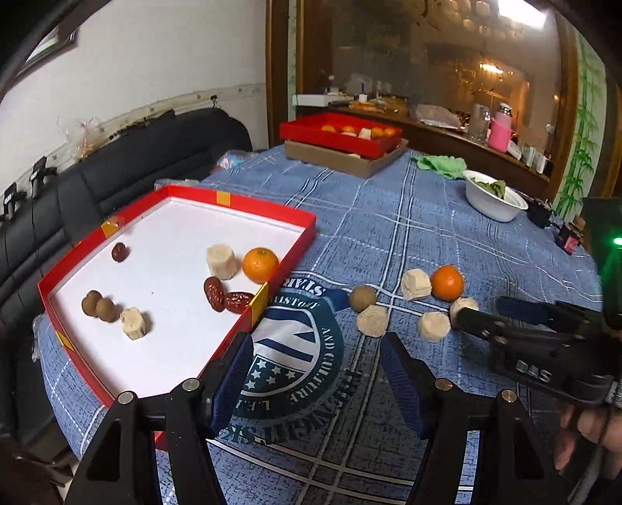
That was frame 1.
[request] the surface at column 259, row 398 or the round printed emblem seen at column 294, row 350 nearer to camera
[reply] the surface at column 259, row 398
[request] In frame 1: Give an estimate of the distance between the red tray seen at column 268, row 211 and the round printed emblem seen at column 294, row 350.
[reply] approximately 17.9 cm
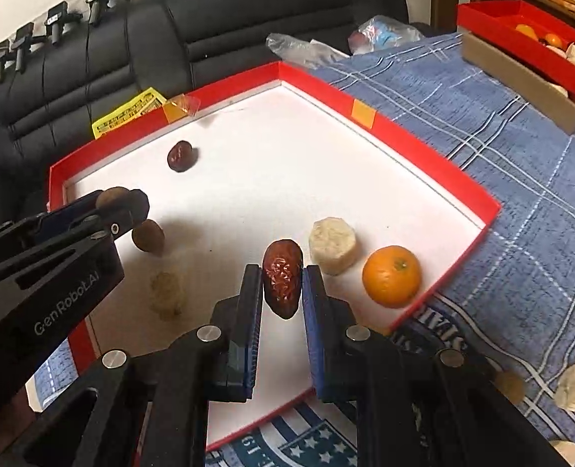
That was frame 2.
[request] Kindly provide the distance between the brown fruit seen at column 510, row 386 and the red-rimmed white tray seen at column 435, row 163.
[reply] approximately 15.7 cm
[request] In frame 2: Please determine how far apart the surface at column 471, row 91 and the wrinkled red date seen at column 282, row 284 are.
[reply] approximately 32.9 cm
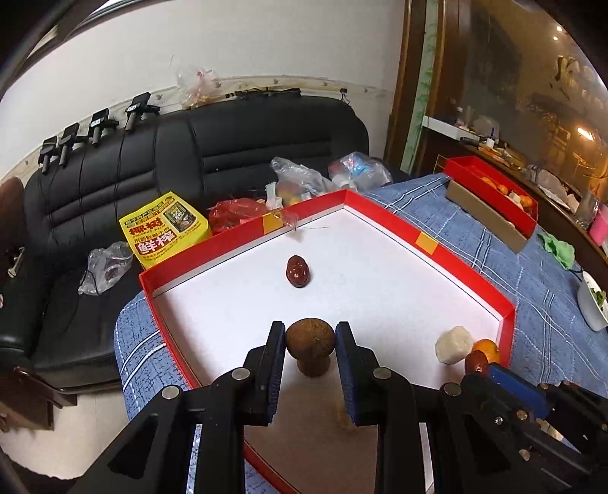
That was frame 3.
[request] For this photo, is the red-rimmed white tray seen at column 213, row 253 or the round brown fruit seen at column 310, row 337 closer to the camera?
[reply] the round brown fruit
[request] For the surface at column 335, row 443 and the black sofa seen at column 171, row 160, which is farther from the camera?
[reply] the black sofa seen at column 171, row 160
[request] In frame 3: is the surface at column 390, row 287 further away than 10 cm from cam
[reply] yes
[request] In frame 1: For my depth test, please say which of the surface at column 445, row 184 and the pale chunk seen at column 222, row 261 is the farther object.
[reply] the surface at column 445, row 184
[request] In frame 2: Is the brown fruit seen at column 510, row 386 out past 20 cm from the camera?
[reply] no
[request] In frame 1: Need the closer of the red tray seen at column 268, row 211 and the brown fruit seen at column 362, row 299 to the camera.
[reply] the brown fruit
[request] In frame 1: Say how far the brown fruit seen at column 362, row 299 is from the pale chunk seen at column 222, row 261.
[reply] approximately 12.2 cm
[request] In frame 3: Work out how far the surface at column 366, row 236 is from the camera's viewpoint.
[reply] approximately 26.6 cm
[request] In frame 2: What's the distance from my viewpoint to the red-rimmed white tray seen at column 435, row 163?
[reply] approximately 20.0 cm
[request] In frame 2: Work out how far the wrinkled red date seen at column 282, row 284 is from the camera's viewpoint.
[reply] approximately 11.9 cm
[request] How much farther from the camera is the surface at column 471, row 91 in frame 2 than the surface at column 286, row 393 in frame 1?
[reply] 13.7 cm
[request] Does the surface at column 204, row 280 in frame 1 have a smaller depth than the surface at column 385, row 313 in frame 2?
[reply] no
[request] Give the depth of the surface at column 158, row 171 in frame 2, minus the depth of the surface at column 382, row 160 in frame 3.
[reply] -94.3 cm
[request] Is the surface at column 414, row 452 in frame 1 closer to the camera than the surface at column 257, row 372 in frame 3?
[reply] no
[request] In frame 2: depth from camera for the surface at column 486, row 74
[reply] approximately 30.8 cm
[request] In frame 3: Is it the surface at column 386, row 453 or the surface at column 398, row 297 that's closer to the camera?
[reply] the surface at column 386, row 453
